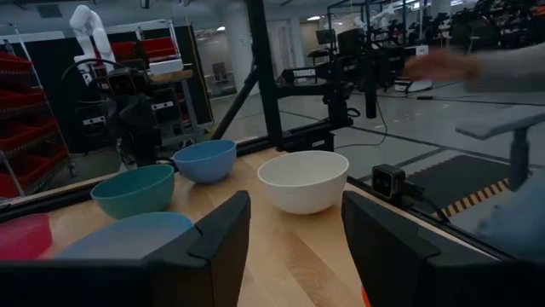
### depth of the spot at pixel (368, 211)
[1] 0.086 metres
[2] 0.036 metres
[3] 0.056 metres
1

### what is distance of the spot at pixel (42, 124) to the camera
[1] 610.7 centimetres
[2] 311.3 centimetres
2

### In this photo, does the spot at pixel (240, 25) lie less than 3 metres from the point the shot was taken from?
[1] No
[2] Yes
1

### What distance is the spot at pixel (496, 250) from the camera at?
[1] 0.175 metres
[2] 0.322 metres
2

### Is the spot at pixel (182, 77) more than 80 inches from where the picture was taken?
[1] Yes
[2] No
1

